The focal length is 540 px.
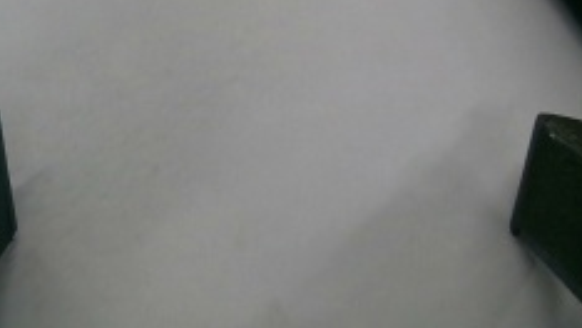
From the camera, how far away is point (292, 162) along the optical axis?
10.7cm

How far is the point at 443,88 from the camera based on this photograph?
0.116 metres

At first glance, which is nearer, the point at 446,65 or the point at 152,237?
the point at 152,237

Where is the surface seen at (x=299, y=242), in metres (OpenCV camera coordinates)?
(0.001, 0.014, 0.101)

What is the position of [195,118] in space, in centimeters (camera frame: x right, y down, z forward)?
(-2.0, -0.9, 10.8)

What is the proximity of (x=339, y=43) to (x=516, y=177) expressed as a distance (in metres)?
0.044

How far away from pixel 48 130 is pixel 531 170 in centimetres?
8.7

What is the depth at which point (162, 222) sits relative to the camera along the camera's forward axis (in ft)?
0.327

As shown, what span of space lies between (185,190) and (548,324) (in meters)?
0.069

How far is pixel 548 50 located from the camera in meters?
0.122

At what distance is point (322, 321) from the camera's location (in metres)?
0.096

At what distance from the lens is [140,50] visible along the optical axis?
11.3cm

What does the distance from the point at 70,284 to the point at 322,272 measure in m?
0.045

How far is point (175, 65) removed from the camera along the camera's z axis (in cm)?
11.2

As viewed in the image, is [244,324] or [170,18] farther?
[170,18]

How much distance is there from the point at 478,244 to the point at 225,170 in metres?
0.049

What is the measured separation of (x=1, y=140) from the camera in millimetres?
81

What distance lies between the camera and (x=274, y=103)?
111mm

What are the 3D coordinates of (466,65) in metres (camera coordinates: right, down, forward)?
(0.037, -0.021, 0.119)

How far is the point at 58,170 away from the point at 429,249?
0.236ft
